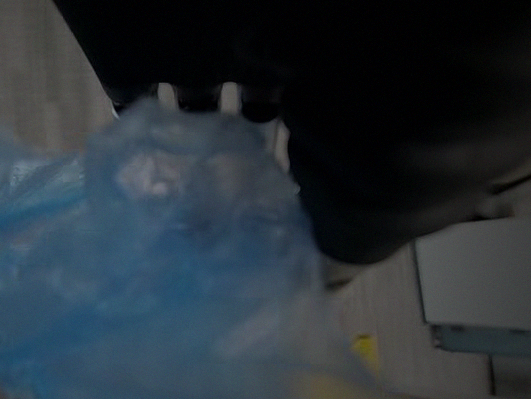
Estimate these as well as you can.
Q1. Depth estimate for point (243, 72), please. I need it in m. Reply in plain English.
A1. From where the picture was taken, point (243, 72) is about 0.090 m away.

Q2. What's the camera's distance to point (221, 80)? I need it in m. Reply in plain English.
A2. In camera coordinates, point (221, 80) has a depth of 0.098 m.

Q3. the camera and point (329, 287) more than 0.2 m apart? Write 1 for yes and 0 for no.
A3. 0

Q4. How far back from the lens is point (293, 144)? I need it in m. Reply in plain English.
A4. Along the camera's viewing axis, point (293, 144) is 0.083 m out.

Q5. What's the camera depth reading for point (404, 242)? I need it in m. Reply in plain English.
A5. The distance between the lens and point (404, 242) is 0.092 m.

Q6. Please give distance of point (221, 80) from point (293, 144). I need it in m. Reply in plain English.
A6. The distance separating point (221, 80) and point (293, 144) is roughly 0.032 m.

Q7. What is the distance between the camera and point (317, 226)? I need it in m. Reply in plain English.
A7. In camera coordinates, point (317, 226) has a depth of 0.097 m.

